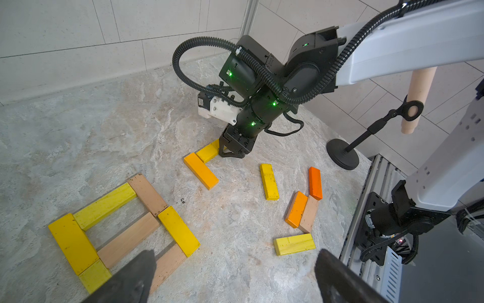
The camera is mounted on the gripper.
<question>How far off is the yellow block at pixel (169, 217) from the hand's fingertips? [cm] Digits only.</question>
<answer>25.2</answer>
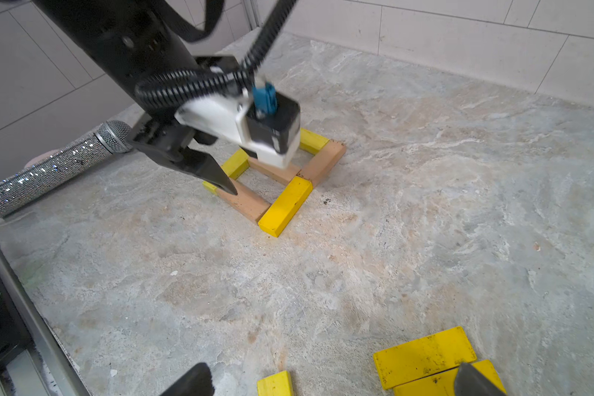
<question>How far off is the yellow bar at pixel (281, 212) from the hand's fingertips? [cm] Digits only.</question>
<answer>26.3</answer>
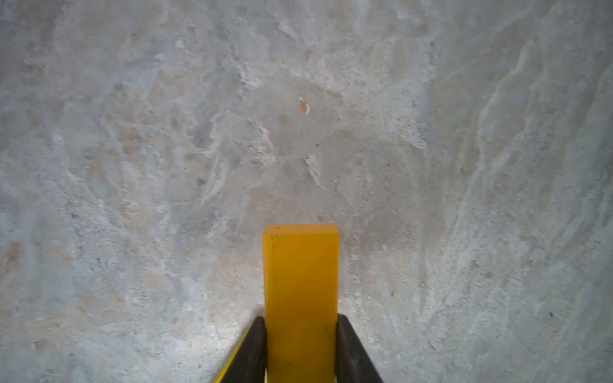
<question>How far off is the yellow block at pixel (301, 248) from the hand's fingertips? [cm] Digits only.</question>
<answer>3.8</answer>
